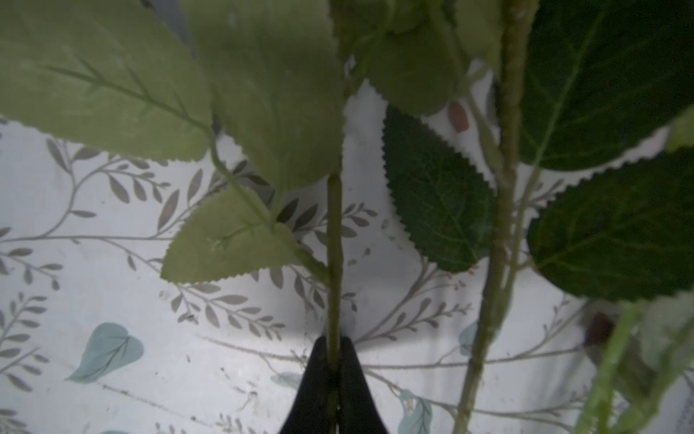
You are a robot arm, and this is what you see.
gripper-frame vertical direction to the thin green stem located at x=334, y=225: up
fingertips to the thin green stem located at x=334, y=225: 0.048 metres
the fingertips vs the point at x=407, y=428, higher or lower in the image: higher
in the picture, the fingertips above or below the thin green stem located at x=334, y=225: below
